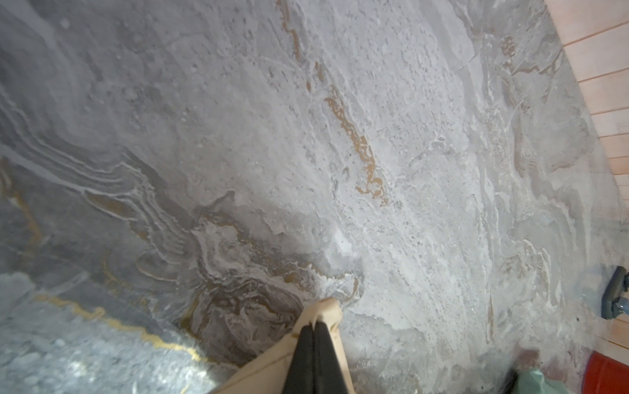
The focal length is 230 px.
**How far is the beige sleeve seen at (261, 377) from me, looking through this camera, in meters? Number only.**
0.081

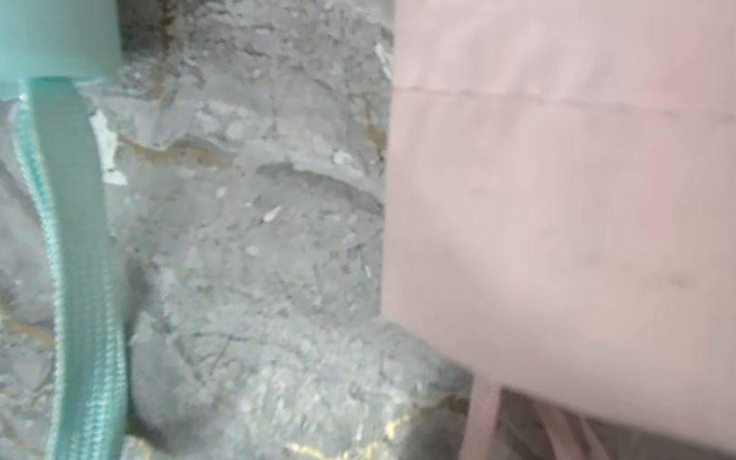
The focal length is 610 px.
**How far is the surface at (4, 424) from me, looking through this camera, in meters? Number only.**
0.148

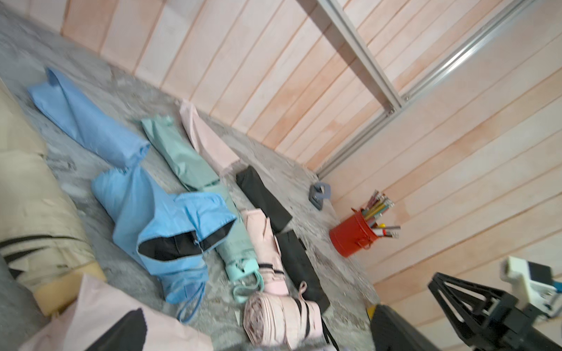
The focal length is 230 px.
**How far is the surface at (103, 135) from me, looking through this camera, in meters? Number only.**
0.301

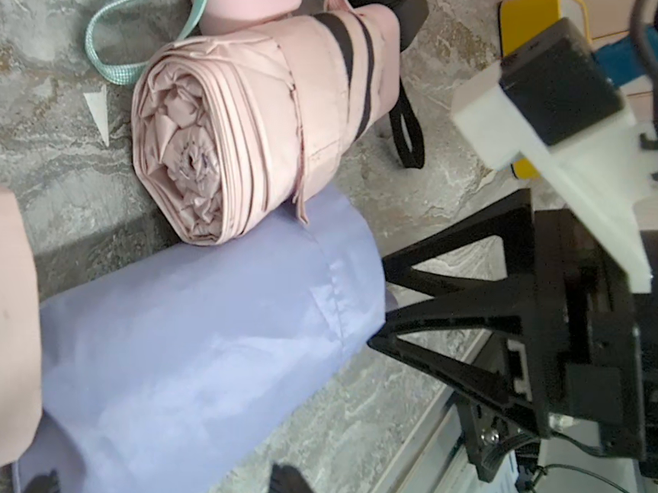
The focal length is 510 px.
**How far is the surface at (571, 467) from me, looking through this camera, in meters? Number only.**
0.562

